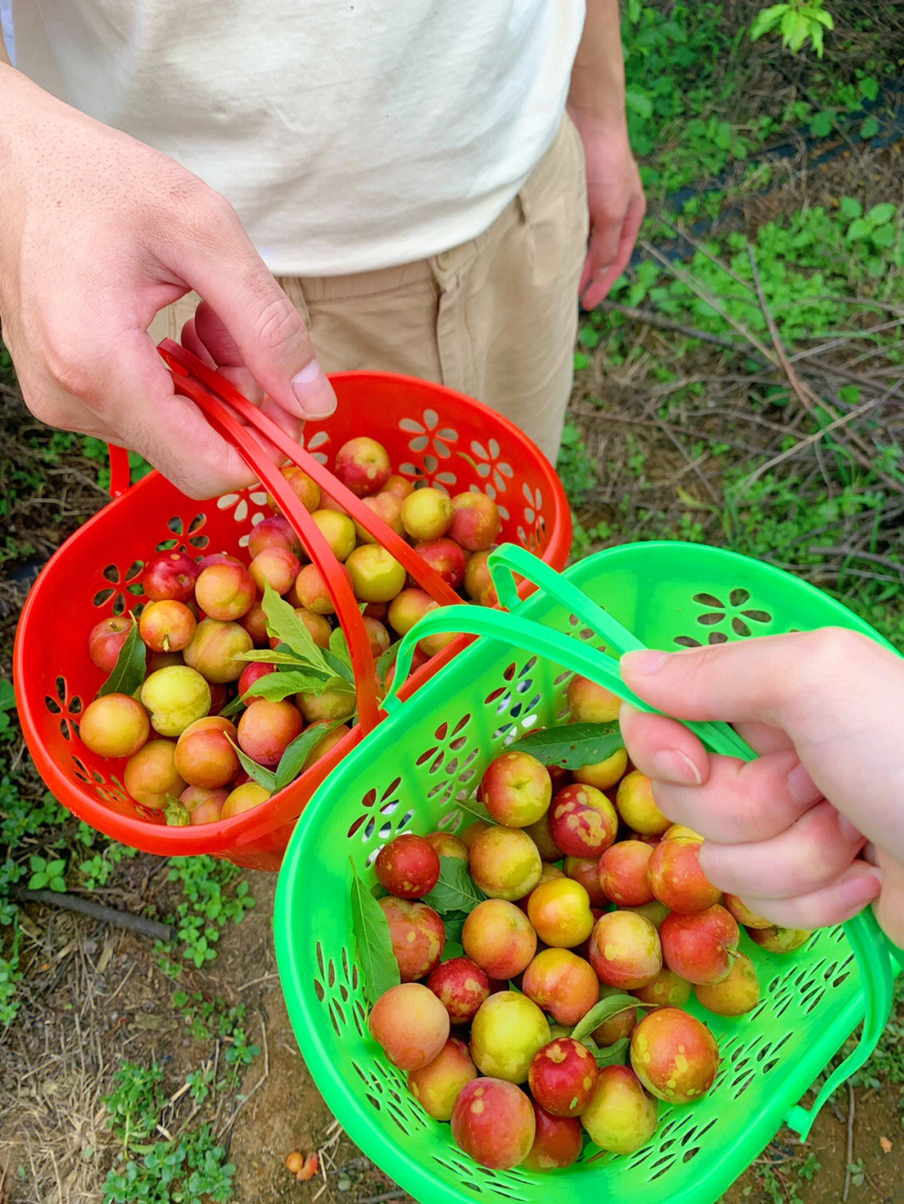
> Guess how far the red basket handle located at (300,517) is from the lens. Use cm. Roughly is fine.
About 50 cm
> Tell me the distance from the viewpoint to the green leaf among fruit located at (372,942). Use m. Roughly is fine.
About 0.54 m
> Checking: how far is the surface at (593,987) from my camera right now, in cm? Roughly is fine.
About 56 cm
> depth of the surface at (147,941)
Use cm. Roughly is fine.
About 77 cm
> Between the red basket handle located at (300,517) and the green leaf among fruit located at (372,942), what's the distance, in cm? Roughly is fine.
About 19 cm
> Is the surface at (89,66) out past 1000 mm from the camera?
No
